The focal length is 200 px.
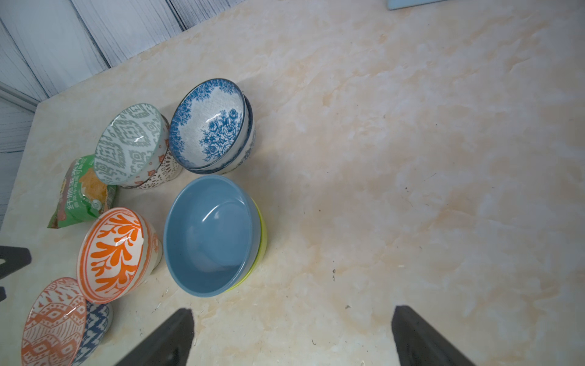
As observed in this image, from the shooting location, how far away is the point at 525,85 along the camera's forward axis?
8.75 inches

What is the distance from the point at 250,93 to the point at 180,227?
8.67 inches

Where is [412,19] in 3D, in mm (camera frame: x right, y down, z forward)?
(169, -218, 281)

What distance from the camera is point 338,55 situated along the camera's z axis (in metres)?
0.304

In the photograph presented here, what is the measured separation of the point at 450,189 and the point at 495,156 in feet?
0.180

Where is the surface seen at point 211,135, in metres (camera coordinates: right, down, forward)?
(-0.118, -0.075, 0.309)

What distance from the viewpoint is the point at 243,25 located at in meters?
0.380

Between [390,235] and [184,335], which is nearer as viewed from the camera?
[184,335]

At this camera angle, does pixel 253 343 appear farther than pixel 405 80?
No

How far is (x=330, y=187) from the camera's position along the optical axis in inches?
10.13

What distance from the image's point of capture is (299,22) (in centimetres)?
34.1

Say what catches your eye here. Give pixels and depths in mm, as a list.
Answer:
- white bowl [162, 174]: 292 mm
- lime bowl [262, 240]: 226 mm
- grey-green bowl [130, 142]: 318 mm
- blue bowl [208, 234]: 256 mm

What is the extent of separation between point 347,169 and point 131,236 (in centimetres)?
32.1

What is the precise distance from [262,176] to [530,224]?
0.938 ft

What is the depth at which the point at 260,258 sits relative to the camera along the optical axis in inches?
8.82

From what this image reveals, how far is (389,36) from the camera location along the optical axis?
0.286 meters

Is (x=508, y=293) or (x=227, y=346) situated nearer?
(x=508, y=293)

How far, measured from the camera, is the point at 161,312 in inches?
11.14
